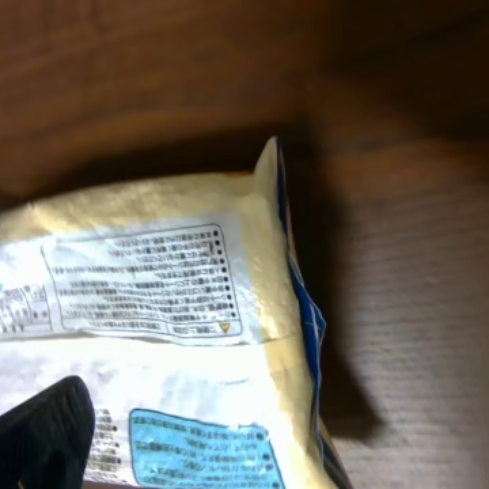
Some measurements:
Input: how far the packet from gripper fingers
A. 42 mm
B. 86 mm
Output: B. 86 mm
